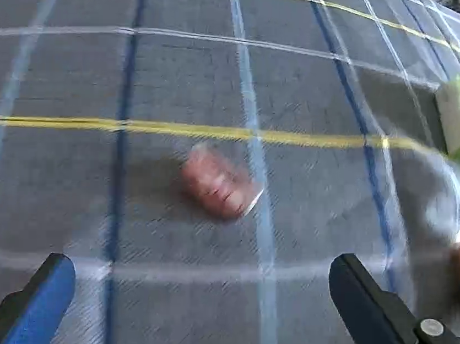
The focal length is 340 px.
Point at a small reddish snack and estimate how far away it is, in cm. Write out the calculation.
Pixel: (221, 186)
Endpoints: (184, 162), (251, 208)
Size in pixels = sqrt((251 - 184)**2 + (208 - 162)**2) = 81 px
Real size ~ 5.1 cm
Distance = focal length * real size / size in pixels = 340 * 5.1 / 81 = 21.4 cm
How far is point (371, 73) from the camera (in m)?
0.34
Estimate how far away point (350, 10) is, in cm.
39.6
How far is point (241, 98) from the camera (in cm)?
28.6
